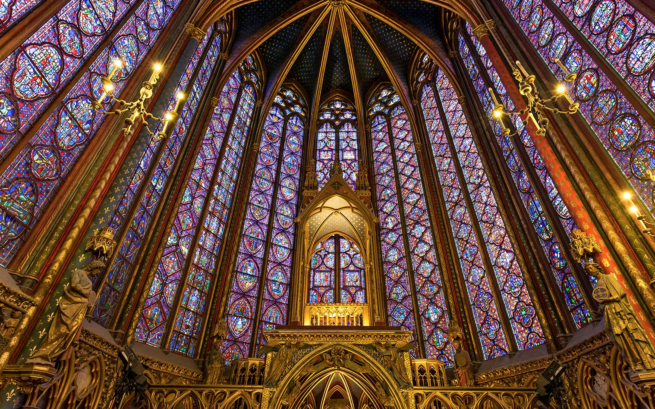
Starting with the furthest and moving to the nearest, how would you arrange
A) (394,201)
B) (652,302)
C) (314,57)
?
(314,57) > (394,201) > (652,302)

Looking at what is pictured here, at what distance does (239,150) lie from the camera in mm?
14637

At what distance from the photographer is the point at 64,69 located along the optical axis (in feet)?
24.3

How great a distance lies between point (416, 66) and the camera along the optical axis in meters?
16.8

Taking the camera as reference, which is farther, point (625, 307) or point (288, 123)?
point (288, 123)

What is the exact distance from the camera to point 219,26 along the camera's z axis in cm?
1418

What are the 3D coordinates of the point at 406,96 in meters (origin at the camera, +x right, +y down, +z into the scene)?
(3.28, -4.46, 16.13)

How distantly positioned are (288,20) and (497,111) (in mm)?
11856

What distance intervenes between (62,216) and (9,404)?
2797mm

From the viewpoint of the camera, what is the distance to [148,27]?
9898 mm

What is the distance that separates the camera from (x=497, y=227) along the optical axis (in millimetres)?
10677

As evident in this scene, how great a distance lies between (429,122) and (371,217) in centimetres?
628

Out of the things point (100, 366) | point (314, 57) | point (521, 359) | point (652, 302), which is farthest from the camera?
point (314, 57)

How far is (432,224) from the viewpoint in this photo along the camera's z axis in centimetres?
1285

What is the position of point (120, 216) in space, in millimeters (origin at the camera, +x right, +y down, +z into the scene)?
(-4653, 271, 8874)

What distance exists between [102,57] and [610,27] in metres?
10.1

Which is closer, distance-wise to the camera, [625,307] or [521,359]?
[625,307]

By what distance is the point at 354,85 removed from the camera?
17.2m

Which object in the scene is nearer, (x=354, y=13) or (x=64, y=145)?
(x=64, y=145)

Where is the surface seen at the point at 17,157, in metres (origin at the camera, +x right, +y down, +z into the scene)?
(-4.96, -0.76, 6.34)

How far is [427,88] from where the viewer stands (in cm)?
1616

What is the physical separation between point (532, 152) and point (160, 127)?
9.23 metres

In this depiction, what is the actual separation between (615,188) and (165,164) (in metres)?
10.3
